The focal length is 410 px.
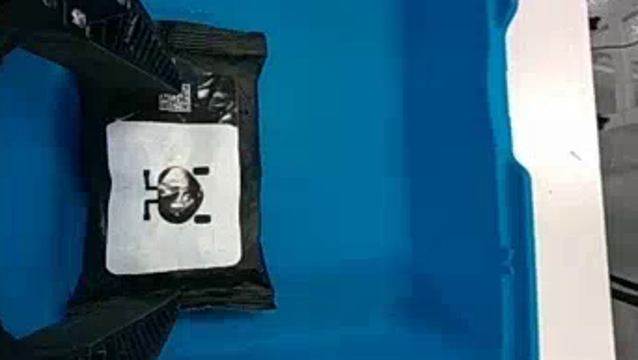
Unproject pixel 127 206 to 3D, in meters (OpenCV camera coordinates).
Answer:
(-0.080, 0.011, 0.170)

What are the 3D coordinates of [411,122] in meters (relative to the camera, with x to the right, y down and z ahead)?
(0.061, -0.038, 0.267)

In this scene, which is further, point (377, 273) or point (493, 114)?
point (377, 273)

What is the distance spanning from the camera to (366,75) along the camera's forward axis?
263 millimetres

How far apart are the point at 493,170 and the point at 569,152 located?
0.590 feet

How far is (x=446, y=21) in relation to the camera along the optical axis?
24.4cm

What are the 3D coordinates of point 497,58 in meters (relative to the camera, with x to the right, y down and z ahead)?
(0.096, -0.066, 0.219)

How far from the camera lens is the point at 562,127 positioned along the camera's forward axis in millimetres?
341

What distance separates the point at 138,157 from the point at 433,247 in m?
0.17

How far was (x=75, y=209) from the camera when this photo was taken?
0.19m

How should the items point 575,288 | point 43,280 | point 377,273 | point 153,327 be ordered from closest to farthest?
point 153,327 < point 43,280 < point 377,273 < point 575,288

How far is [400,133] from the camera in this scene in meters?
0.27

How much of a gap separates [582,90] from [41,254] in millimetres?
414

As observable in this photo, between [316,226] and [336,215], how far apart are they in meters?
0.01

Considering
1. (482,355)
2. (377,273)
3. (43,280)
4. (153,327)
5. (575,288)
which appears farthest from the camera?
(575,288)

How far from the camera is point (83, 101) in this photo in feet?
0.62

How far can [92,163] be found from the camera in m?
0.18

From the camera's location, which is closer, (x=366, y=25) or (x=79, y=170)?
(x=79, y=170)

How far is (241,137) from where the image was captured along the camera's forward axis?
19.8cm

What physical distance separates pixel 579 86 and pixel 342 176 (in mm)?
253

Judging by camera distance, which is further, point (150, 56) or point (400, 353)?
point (400, 353)

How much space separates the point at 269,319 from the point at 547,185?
248 millimetres

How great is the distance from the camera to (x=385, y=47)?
272 millimetres
